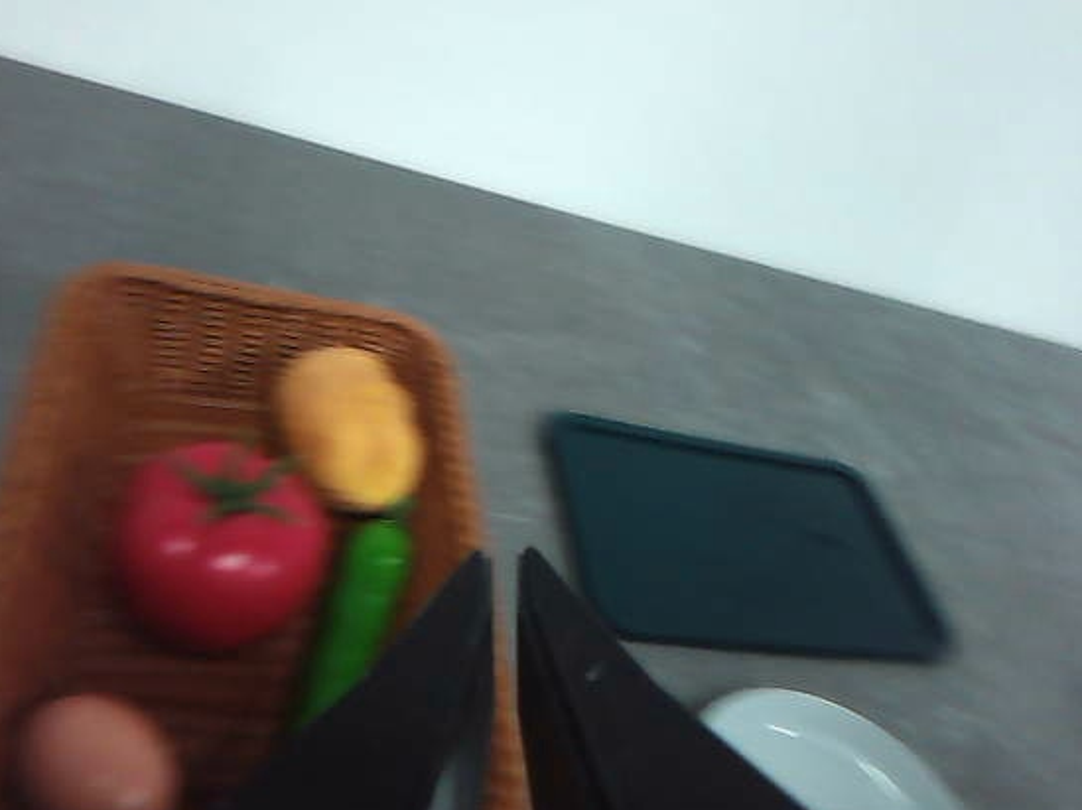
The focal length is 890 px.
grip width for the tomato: 8 cm.
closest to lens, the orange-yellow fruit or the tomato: The tomato.
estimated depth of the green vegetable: 38 cm.
